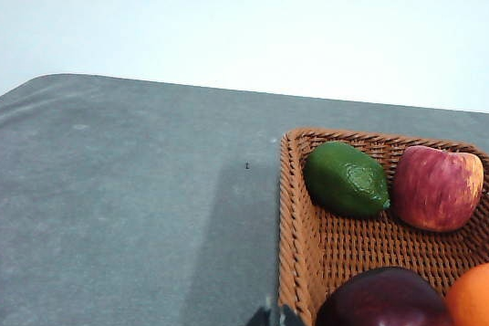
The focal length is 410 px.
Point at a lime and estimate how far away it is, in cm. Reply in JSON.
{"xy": [346, 180], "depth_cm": 34.4}
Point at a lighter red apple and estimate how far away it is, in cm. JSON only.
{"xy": [437, 187], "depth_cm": 32.6}
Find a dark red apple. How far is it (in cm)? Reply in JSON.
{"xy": [385, 324], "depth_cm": 19.5}
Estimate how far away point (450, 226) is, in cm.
33.8
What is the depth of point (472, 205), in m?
0.34
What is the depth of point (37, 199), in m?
0.37
